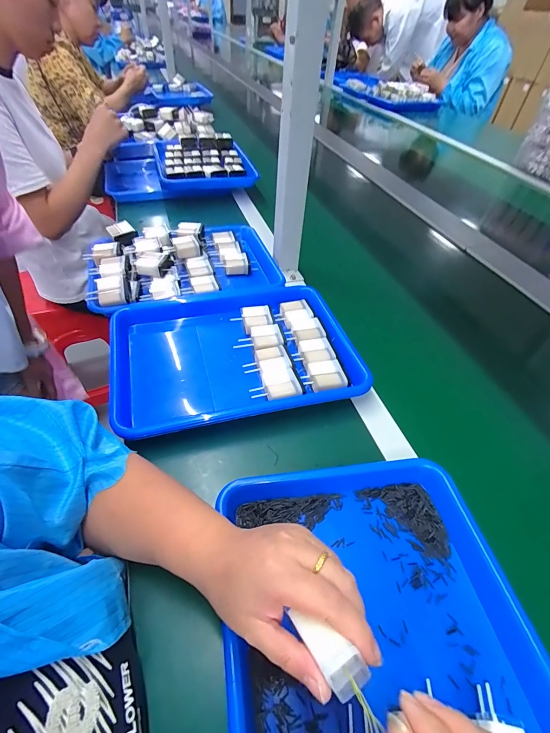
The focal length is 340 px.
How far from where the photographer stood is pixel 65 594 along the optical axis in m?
0.198

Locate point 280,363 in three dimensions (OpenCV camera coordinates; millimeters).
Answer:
(5, 0, 476)

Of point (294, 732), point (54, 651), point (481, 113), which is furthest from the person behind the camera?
point (481, 113)

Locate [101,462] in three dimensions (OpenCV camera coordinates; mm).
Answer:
(-156, 88, 293)

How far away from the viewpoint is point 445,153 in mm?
2251

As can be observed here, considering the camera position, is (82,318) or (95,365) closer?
(82,318)

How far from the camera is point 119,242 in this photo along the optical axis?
677mm

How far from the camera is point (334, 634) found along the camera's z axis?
0.174 metres

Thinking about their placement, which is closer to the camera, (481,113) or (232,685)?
(232,685)

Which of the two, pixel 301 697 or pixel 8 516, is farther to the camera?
pixel 301 697

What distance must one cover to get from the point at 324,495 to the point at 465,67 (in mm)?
2571

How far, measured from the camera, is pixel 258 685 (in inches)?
9.56

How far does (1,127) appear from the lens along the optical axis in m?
0.735

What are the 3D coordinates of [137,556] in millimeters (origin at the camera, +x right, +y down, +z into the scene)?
(-121, 168, 277)

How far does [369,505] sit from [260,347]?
25.7 centimetres

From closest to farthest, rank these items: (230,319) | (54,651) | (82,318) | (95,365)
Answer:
(54,651)
(230,319)
(82,318)
(95,365)

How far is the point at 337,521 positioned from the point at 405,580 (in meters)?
0.079

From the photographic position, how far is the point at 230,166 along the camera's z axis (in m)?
0.995

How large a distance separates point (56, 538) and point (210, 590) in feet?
0.428

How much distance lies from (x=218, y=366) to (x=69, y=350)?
1.225 m

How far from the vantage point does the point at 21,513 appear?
21.5cm

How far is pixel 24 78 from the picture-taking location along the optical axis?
4.647ft

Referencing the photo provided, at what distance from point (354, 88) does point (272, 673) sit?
248.5 centimetres
